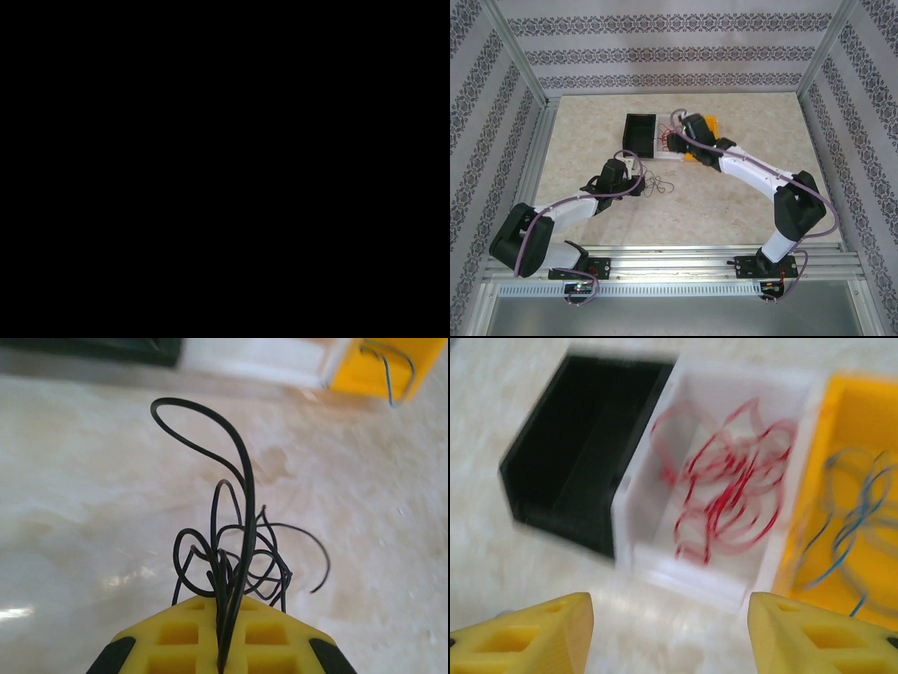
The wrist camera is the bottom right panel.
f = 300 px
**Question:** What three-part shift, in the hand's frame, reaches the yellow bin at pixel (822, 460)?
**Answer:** 98 mm right, 8 mm up and 113 mm forward

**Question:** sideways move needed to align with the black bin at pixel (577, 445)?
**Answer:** 101 mm left

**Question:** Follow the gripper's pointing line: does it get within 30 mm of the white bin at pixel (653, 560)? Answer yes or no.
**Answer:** no

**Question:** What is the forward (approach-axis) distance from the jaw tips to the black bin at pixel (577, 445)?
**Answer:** about 255 mm

